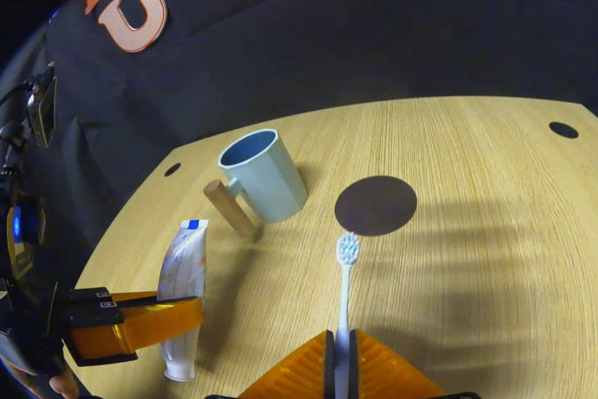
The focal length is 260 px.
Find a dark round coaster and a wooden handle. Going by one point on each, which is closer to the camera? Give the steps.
Dark round coaster: pixel (376, 205), depth ≈ 29.1 cm
Wooden handle: pixel (217, 192), depth ≈ 23.3 cm
Comparison: 23.3 < 29.1
Answer: wooden handle
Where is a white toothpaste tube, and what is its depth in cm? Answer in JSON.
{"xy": [181, 284], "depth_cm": 18.5}
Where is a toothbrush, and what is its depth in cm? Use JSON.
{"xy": [347, 250], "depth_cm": 17.7}
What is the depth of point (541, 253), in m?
0.19
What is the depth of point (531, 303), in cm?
16.7
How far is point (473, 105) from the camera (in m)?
0.38
